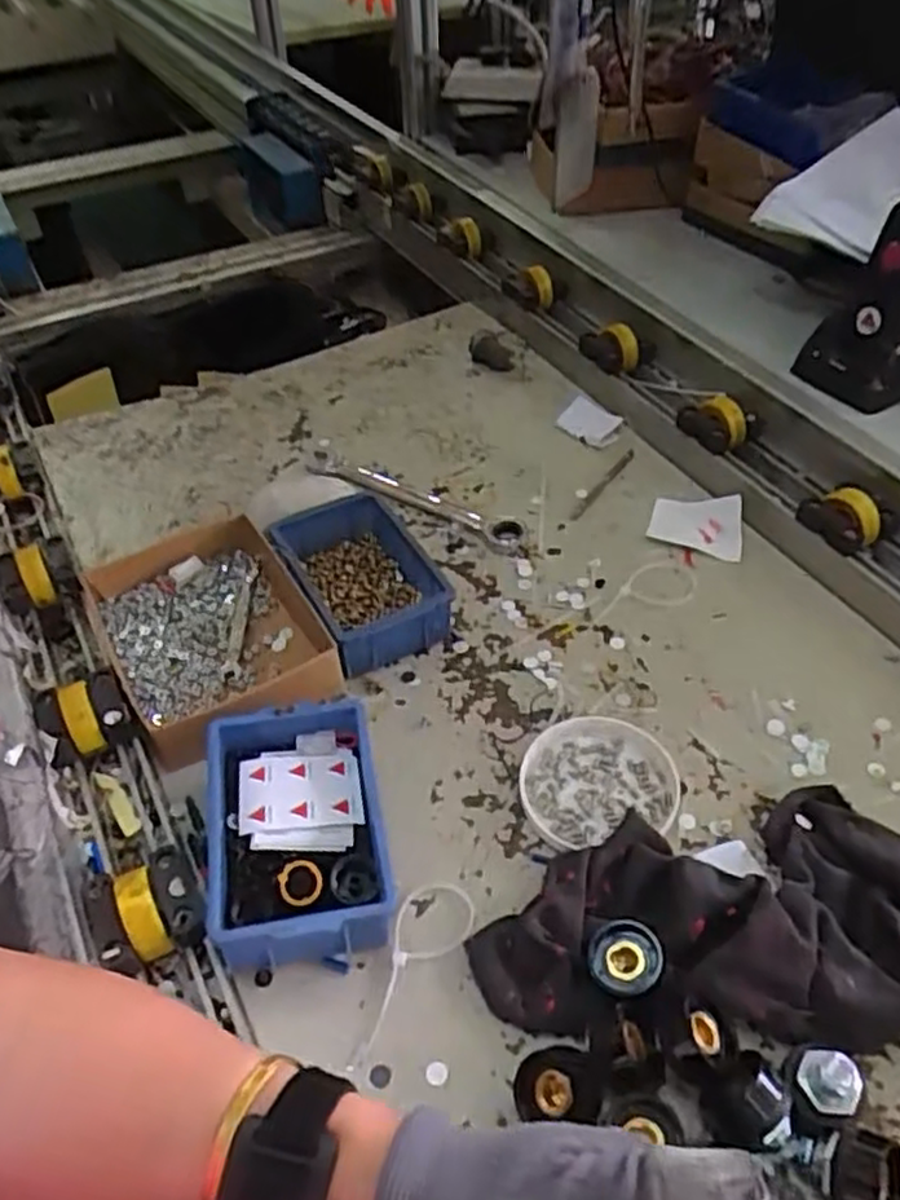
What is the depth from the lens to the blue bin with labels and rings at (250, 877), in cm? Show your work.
Edges: (302, 704), (302, 962)
True size across the view ≈ 15.4 cm
Apparent size = 962 - 704 = 258 px
Focal length ≈ 860 px
Depth = focal length * true size / apparent size = 860 * 15.4 / 258 = 51.3 cm
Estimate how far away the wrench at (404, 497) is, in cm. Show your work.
Edges: (312, 456), (524, 545)
True size across the view ≈ 20.3 cm
Apparent size = sqrt((524 - 312)^2 + (545 - 456)^2) = 230 px
Depth = focal length * true size / apparent size = 860 * 20.3 / 230 = 75.9 cm
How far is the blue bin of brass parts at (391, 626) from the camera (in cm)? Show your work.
Edges: (324, 503), (411, 655)
True size across the view ≈ 13.4 cm
Apparent size = sqrt((411 - 324)^2 + (655 - 503)^2) = 175 px
Depth = focal length * true size / apparent size = 860 * 13.4 / 175 = 65.9 cm
